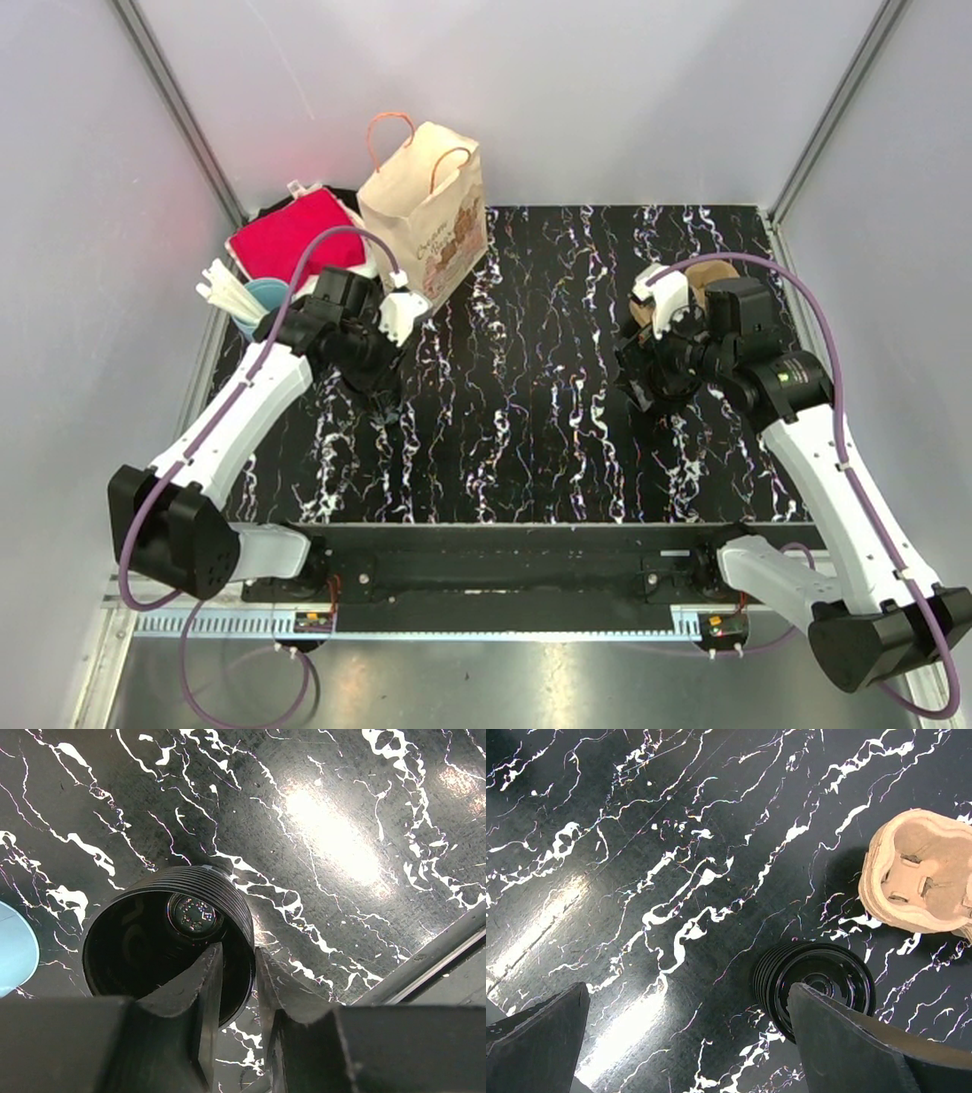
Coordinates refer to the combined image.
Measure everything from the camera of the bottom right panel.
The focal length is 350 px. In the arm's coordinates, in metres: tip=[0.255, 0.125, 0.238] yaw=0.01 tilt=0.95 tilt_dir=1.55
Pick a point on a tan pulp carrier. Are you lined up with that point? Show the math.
Tan pulp carrier: at (918, 871)
Where the gripper would land, going straight down: (681, 979)
Error right in the image ≈ 0.247 m
Error up in the image ≈ 0.112 m
Image right, in the arm's axes = (cos(yaw), sin(yaw)) = (cos(0.01), sin(0.01)) = (1.000, 0.010)
Image up, in the arm's axes = (-sin(yaw), cos(yaw)) = (-0.010, 1.000)
Move = error right * image right + error up * image up = 0.247 * (1.000, 0.010) + 0.112 * (-0.010, 1.000) = (0.246, 0.114) m
New position = tip + move = (0.255, 0.125) + (0.246, 0.114) = (0.501, 0.239) m
Length of the move = sqrt(0.246^2 + 0.114^2) = 0.271 m
Lined up (within 0.02 m)? 0.271 >= 0.02, so no
